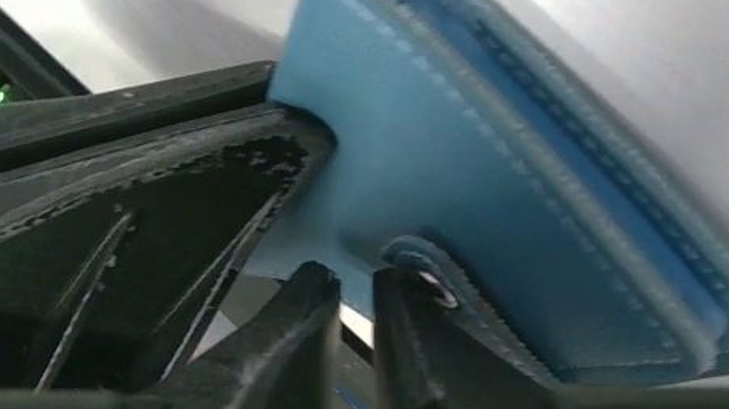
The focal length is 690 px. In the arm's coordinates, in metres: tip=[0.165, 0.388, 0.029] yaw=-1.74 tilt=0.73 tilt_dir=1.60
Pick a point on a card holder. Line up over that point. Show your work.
Card holder: pixel (489, 166)
Spot straight below the gripper: (357, 264)
Offset right in the picture ≈ 0.021 m
Offset up in the picture ≈ 0.052 m
Picture right, in the arm's axes = (cos(yaw), sin(yaw)) = (cos(-1.74), sin(-1.74)) = (-0.168, -0.986)
Picture up, in the arm's axes = (-sin(yaw), cos(yaw)) = (0.986, -0.168)
Move = offset right * picture right + offset up * picture up = 0.021 * (-0.168, -0.986) + 0.052 * (0.986, -0.168) = (0.048, -0.029) m
Target = tip + move = (0.165, 0.388) + (0.048, -0.029) = (0.213, 0.359) m
Distance to move = sqrt(0.048^2 + (-0.029)^2) = 0.056 m
Already lined up (within 0.02 m)? 0.056 >= 0.02, so no
